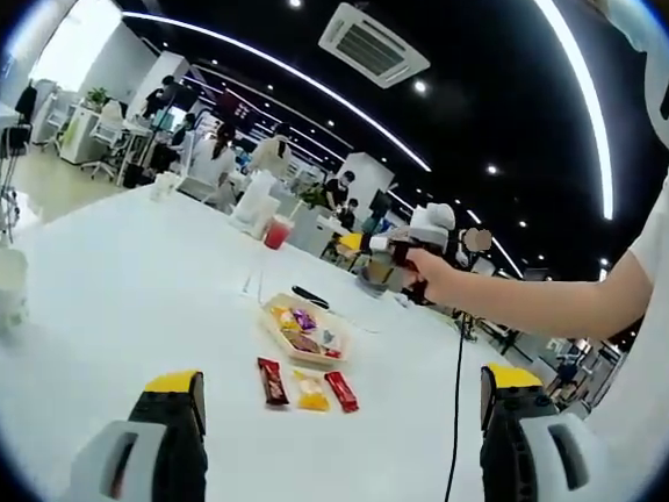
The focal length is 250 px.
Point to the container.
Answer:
(303, 334)

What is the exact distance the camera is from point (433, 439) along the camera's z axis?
1.125ft

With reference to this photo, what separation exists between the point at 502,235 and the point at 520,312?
5.93 meters

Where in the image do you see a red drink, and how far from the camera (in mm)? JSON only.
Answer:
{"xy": [275, 231], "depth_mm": 933}

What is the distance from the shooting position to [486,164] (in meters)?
3.25

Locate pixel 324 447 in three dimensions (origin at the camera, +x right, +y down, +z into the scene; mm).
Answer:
(-14, 262, 250)

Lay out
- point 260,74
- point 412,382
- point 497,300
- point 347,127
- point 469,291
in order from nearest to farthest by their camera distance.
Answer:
point 497,300
point 469,291
point 412,382
point 260,74
point 347,127

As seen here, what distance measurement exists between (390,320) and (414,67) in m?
2.15

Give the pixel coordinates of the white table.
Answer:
(110, 285)

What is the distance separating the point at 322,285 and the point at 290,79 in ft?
16.28

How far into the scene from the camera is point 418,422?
385mm

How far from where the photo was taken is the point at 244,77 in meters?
4.44

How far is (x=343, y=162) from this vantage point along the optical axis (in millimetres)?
6041

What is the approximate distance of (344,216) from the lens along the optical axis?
4.57 metres

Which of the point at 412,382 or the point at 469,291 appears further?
the point at 412,382

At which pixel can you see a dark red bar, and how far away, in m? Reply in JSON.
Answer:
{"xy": [271, 380], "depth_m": 0.313}

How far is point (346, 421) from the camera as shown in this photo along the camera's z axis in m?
0.32

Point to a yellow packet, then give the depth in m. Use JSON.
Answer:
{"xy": [310, 391], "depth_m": 0.330}

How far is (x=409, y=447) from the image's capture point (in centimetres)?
30.4

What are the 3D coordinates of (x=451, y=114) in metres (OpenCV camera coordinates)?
(1.567, -1.861, 2.674)

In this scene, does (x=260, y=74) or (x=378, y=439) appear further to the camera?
(x=260, y=74)

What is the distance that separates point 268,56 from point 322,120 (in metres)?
2.67
